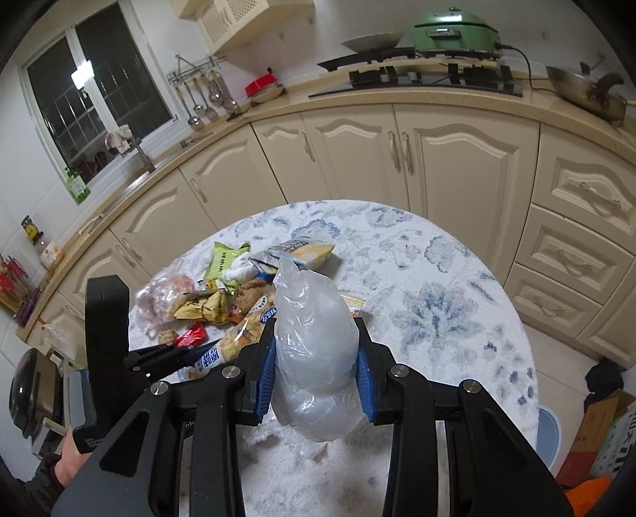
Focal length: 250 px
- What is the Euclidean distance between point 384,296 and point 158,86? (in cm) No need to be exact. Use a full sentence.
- Point 158,86 lies at a distance from point 384,296 of about 193cm.
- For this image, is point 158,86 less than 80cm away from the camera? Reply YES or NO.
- NO
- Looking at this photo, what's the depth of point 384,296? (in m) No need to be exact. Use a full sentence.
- Measured from the camera, point 384,296 is 0.23m away.
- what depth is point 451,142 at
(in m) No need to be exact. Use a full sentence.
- Looking through the camera, point 451,142 is about 0.53m away.
